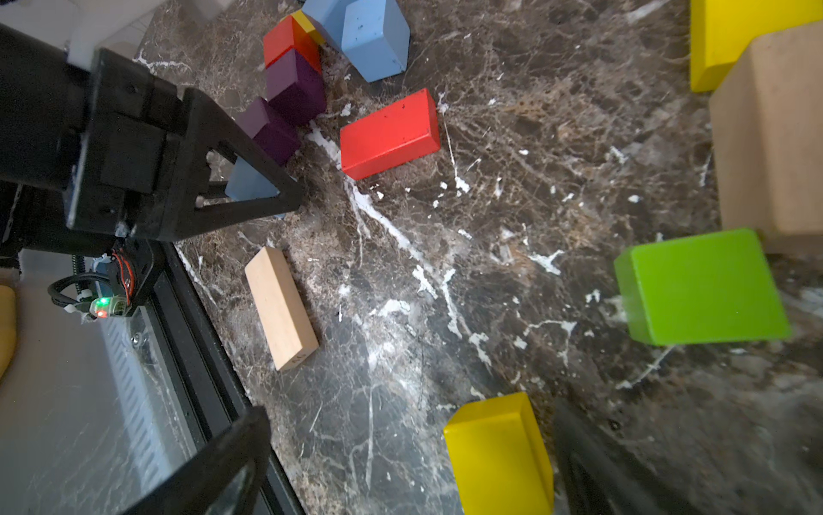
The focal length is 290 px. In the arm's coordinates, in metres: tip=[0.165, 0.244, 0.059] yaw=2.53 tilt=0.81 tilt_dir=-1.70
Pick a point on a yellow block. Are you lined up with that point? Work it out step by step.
Yellow block: at (499, 455)
Going straight down, the gripper lands at: (457, 390)
Gap right in the picture ≈ 0.024 m
Gap up in the picture ≈ -0.013 m
Picture right, in the arm's axes = (cos(yaw), sin(yaw)) = (cos(2.53), sin(2.53)) = (-0.819, 0.574)
Picture up, in the arm's axes = (-sin(yaw), cos(yaw)) = (-0.574, -0.819)
Move = gap right · picture right + gap up · picture up = 0.024 · (-0.819, 0.574) + (-0.013) · (-0.574, -0.819) = (-0.012, 0.024) m
New position = tip + move = (0.165, 0.244) + (-0.012, 0.024) = (0.153, 0.268) m
Length of the move = √((-0.012)² + 0.024²) = 0.027 m
Lined up (within 0.02 m)? 0.027 ≥ 0.02, so no
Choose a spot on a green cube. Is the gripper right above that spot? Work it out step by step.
Green cube: at (699, 285)
Going straight down, the gripper lands at: (457, 390)
Gap right in the picture ≈ 0.085 m
Gap up in the picture ≈ 0.040 m
Picture right, in the arm's axes = (cos(yaw), sin(yaw)) = (cos(2.53), sin(2.53)) = (-0.819, 0.574)
Picture up, in the arm's axes = (-sin(yaw), cos(yaw)) = (-0.574, -0.819)
Move = gap right · picture right + gap up · picture up = 0.085 · (-0.819, 0.574) + 0.040 · (-0.574, -0.819) = (-0.093, 0.016) m
New position = tip + move = (0.165, 0.244) + (-0.093, 0.016) = (0.072, 0.260) m
Length of the move = √((-0.093)² + 0.016²) = 0.094 m
Lined up (within 0.02 m)? 0.094 ≥ 0.02, so no
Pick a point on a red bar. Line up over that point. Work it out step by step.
Red bar: at (387, 133)
Going straight down, the gripper lands at: (457, 390)
Gap right in the picture ≈ -0.032 m
Gap up in the picture ≈ 0.129 m
Picture right, in the arm's axes = (cos(yaw), sin(yaw)) = (cos(2.53), sin(2.53)) = (-0.819, 0.574)
Picture up, in the arm's axes = (-sin(yaw), cos(yaw)) = (-0.574, -0.819)
Move = gap right · picture right + gap up · picture up = -0.032 · (-0.819, 0.574) + 0.129 · (-0.574, -0.819) = (-0.048, -0.124) m
New position = tip + move = (0.165, 0.244) + (-0.048, -0.124) = (0.117, 0.120) m
Length of the move = √((-0.048)² + (-0.124)²) = 0.133 m
Lined up to begin with (within 0.02 m)? 0.133 ≥ 0.02, so no
